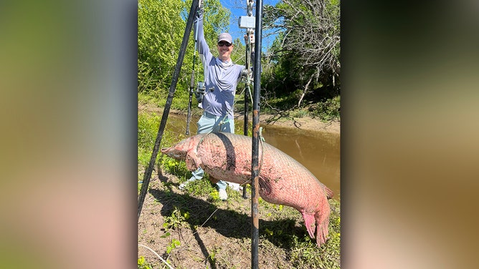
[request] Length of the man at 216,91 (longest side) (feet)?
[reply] 7.3 ft
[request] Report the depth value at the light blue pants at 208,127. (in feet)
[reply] 13.0 ft
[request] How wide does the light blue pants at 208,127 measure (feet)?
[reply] 1.4 ft
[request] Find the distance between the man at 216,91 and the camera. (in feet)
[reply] 12.8 ft
